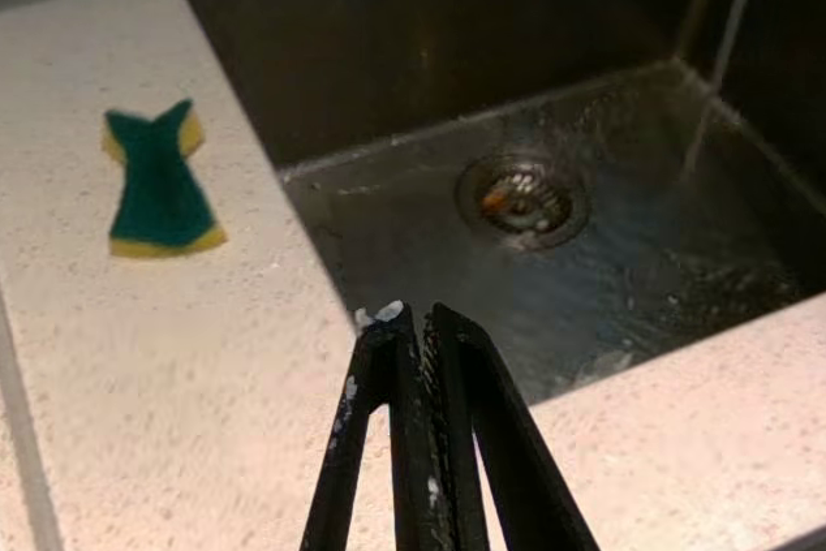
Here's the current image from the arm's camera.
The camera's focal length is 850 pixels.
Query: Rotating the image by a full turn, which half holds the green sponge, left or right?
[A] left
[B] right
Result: [A] left
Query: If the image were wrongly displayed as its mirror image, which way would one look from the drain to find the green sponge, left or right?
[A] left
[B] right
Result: [B] right
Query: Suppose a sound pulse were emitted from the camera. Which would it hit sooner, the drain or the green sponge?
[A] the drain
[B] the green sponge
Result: [B] the green sponge
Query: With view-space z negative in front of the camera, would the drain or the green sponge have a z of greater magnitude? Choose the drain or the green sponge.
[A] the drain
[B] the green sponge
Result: [A] the drain
